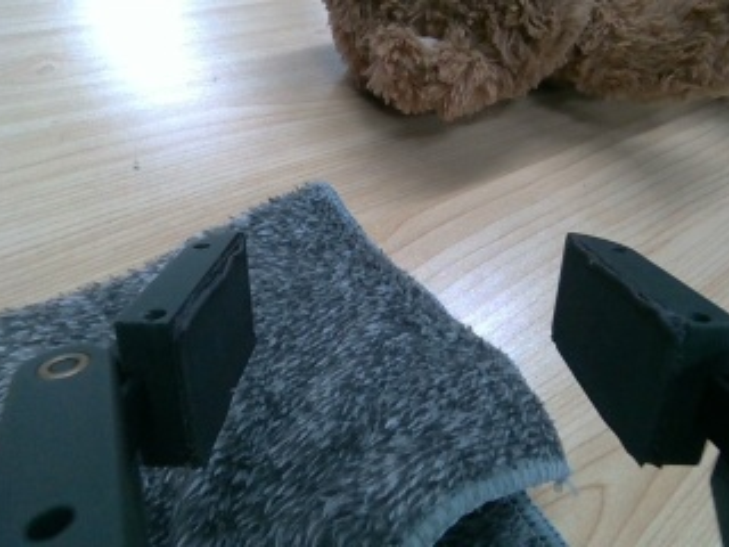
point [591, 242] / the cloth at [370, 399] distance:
3.1 inches
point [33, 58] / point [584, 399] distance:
12.2 inches
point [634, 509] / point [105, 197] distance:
9.0 inches
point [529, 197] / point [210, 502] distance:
7.7 inches
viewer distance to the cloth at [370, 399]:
5.8 inches
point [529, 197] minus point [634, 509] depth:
3.5 inches
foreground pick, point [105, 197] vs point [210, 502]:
point [210, 502]
